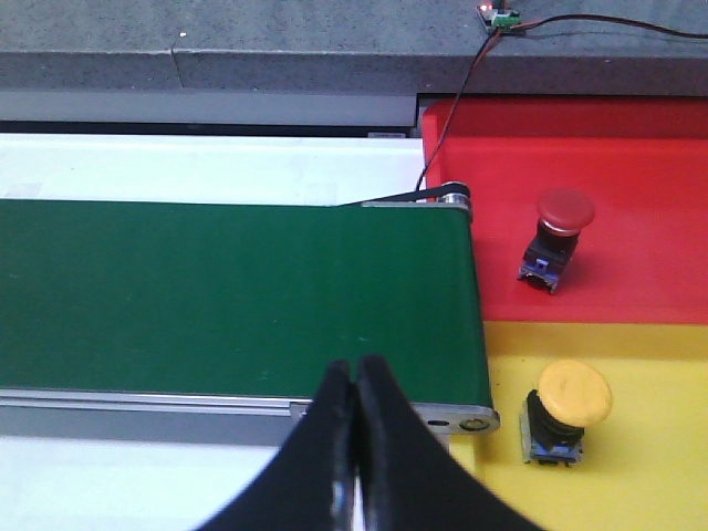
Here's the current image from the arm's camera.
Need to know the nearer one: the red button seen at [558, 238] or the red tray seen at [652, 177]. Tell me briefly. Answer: The nearer one is the red button.
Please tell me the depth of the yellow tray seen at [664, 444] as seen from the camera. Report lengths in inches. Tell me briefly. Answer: The depth is 13.6 inches.
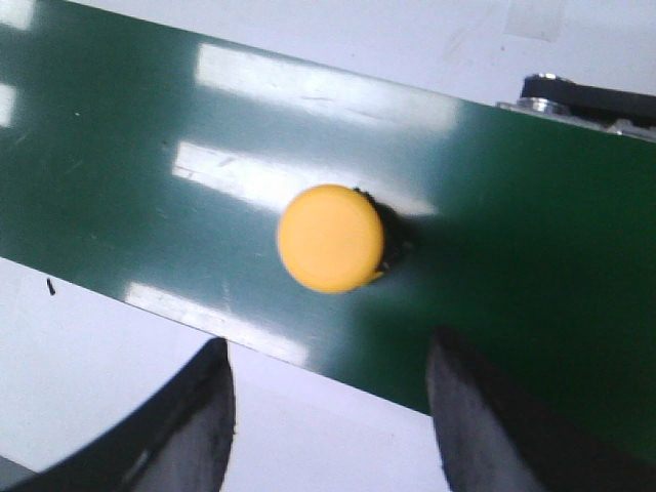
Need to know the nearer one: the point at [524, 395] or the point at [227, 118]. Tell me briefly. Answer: The nearer one is the point at [524, 395].
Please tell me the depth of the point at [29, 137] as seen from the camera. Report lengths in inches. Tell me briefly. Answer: The depth is 11.2 inches.
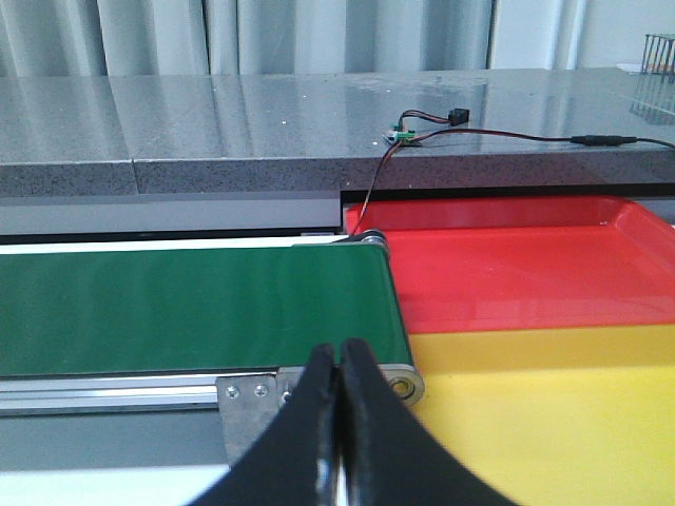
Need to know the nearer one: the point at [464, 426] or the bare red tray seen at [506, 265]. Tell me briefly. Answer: The nearer one is the point at [464, 426].
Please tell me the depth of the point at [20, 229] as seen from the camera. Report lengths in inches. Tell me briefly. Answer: The depth is 23.6 inches.
